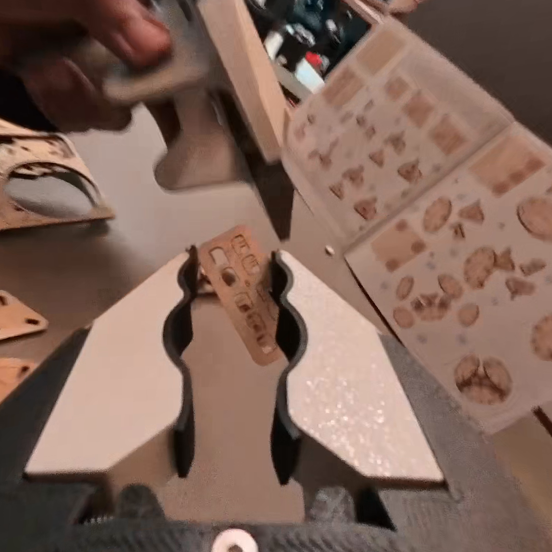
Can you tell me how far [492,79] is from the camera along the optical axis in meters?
0.368

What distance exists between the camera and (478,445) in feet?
0.234

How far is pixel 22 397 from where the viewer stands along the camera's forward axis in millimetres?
70

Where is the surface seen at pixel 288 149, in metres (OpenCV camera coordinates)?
(0.010, -0.140, 0.438)

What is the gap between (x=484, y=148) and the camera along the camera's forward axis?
0.334 meters

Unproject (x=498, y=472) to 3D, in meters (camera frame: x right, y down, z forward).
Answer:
(0.036, 0.033, 0.067)

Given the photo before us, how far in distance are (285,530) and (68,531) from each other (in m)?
0.031

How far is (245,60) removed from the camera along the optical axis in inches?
5.07

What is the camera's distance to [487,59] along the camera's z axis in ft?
1.231

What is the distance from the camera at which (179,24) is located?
151 mm

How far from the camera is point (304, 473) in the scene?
73 millimetres

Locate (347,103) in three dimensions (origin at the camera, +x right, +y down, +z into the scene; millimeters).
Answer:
(68, -175, 411)

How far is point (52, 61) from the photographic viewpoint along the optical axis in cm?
17.6
